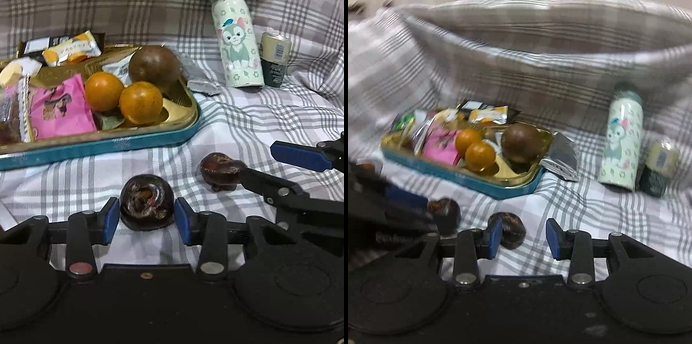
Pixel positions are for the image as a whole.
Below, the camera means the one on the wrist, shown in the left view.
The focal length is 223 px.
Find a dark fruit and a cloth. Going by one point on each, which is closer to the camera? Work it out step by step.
Dark fruit: at (147, 206), depth: about 14.6 cm
Cloth: at (249, 123), depth: about 25.6 cm
Compare the depths: 14.6 < 25.6
Closer: dark fruit
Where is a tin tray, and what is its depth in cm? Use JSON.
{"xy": [73, 153], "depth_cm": 19.9}
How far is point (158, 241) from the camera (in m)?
0.159
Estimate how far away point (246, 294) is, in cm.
4.6
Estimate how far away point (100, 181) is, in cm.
19.5
